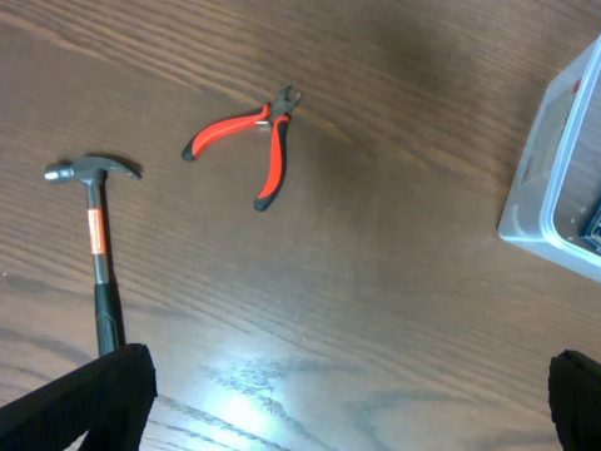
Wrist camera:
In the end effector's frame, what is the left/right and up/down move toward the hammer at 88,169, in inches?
left 8.4in, down 1.2in
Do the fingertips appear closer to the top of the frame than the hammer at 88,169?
no
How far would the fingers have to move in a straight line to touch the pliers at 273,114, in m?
0.294m
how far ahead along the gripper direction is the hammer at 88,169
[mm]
239mm
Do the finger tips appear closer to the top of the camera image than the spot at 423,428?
yes
